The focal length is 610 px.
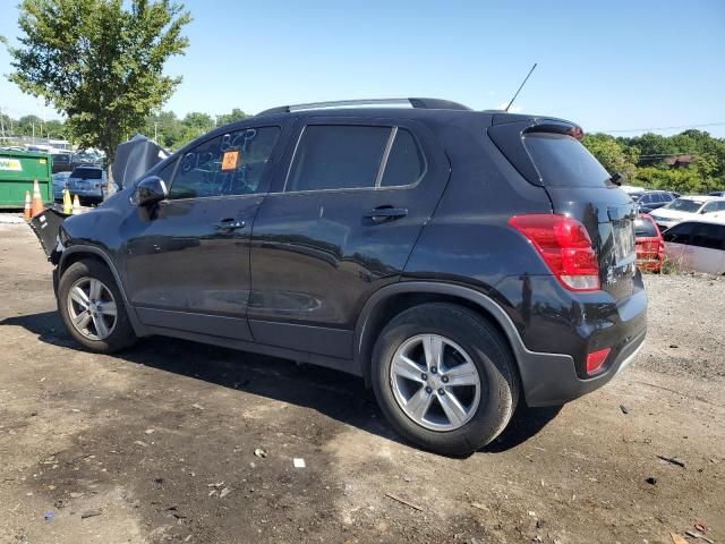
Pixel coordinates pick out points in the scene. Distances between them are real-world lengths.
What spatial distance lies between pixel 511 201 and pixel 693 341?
3840mm

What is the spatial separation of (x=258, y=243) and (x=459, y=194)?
1.34 meters

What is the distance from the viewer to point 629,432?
377 centimetres

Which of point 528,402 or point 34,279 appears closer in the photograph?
point 528,402

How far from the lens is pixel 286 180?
12.7ft

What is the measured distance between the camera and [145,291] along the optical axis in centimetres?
447

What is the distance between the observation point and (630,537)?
2.66m

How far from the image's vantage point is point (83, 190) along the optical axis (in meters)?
21.1

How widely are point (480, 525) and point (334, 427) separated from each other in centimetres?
119

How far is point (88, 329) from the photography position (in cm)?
496

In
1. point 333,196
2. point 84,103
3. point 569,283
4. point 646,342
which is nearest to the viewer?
point 569,283

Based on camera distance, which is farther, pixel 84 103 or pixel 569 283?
pixel 84 103

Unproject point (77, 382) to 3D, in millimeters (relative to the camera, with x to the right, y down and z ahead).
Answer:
(-2015, 781, 4297)

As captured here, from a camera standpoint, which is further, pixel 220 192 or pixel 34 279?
pixel 34 279

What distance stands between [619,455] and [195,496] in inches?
91.4

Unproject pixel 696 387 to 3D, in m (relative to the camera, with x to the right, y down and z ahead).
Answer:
(2.54, 0.88, 4.63)

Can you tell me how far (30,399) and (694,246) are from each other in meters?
13.6

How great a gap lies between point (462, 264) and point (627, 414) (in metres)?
1.84

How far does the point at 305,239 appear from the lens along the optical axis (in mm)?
3648

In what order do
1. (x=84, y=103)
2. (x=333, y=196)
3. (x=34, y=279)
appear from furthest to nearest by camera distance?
(x=84, y=103), (x=34, y=279), (x=333, y=196)

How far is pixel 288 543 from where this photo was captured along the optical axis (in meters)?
2.53

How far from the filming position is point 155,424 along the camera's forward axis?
363 cm

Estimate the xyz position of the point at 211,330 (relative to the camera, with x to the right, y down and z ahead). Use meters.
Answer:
(-1.04, 0.40, 4.18)
